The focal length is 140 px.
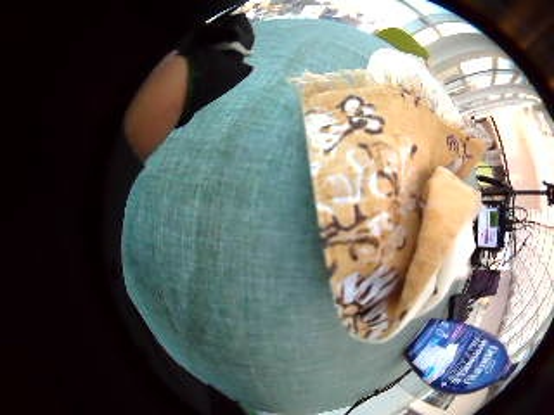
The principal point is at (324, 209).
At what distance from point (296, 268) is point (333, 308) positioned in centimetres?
3.9

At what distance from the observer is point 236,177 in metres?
0.067

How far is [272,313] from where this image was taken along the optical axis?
64 millimetres

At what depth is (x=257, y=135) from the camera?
7.4cm

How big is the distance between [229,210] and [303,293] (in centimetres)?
6.2

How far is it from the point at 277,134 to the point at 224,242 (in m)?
0.071

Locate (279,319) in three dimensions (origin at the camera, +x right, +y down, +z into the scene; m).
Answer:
(-0.027, 0.066, 0.065)

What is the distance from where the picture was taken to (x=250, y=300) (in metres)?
0.061

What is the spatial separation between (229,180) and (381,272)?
92 mm

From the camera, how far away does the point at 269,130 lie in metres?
0.077

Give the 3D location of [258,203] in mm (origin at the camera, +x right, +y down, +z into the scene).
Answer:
(-35, -3, 71)

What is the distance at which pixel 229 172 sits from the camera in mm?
66

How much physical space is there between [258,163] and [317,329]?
0.111m

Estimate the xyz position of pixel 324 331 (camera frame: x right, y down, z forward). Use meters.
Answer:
(0.000, 0.083, 0.073)

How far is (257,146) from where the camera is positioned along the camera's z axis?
7.3cm

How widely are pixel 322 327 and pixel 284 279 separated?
0.151 ft

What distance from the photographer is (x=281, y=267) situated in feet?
0.230

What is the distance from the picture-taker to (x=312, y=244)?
0.078m
